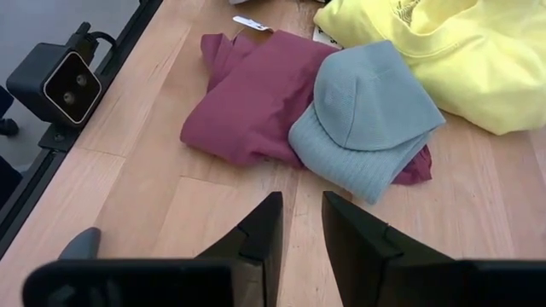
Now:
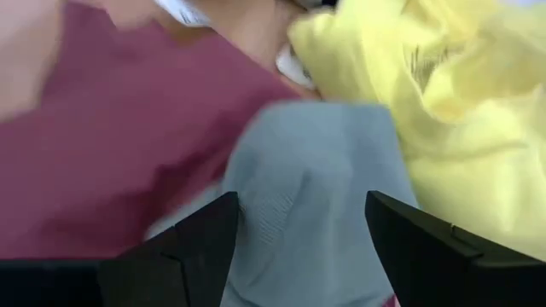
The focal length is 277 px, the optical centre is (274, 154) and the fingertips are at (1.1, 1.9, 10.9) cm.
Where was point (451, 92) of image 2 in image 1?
[427, 19]
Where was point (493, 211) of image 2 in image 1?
[473, 81]
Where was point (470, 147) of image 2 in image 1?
[447, 47]
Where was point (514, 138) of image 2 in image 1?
[471, 34]
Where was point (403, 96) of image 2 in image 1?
[398, 31]
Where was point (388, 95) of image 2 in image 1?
[388, 33]
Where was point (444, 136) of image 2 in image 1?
[429, 45]
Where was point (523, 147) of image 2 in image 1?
[479, 37]
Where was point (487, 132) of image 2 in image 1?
[454, 35]
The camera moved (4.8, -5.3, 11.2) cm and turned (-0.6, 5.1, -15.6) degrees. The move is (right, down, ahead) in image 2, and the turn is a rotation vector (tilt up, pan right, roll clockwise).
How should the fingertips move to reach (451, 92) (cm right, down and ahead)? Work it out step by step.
In image 1: (427, 19)
Lens distortion: small
Without the rotation = (427, 19) rotated by (0.6, -5.1, 15.6) degrees = (426, 63)
Shift in y = 63 − 92 = -29 px
Pixels from centre = 63 − 154 = -91 px
Depth = (focal length × move down − pixels from centre × move ahead) ÷ shift = (277 × (-5.3) − (-91) × 11.2) ÷ (-29) = (-1468.1 − (-1019.2)) ÷ (-29) = -448.9 ÷ (-29) = 15.5 cm
Right of the camera = (x − centre x) × depth ÷ focal length = (451 − 274) × 15.5 ÷ 277 = 9.9 cm
Down from the camera = (y − centre y) × depth ÷ focal length = (92 − 154) × 15.5 ÷ 277 = -3.5 cm
From the fingertips = (right, down, depth) − fingertips = (9.9, -3.5, 15.5) − (1.1, 1.9, 10.9) = (8.8, -5.4, 4.6) cm
Would closing now pinch that exact spot? no
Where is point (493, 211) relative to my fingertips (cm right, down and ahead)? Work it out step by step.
In image 1: (473, 81)
Lens distortion: small
Without the rotation = (473, 81) rotated by (0.6, -5.1, 15.6) degrees = (450, 132)
Shift in y = 132 − 211 = -79 px
Pixels from centre = 132 − 154 = -22 px
Depth = (focal length × move down − pixels from centre × move ahead) ÷ shift = (277 × (-5.3) − (-22) × 11.2) ÷ (-79) = (-1468.1 − (-246.4)) ÷ (-79) = -1221.7 ÷ (-79) = 15.5 cm
Right of the camera = (x − centre x) × depth ÷ focal length = (493 − 274) × 15.5 ÷ 277 = 12.3 cm
Down from the camera = (y − centre y) × depth ÷ focal length = (211 − 154) × 15.5 ÷ 277 = 3.2 cm
From the fingertips = (right, down, depth) − fingertips = (12.3, 3.2, 15.5) − (1.1, 1.9, 10.9) = (11.2, 1.3, 4.6) cm
Would closing now pinch that exact spot? no
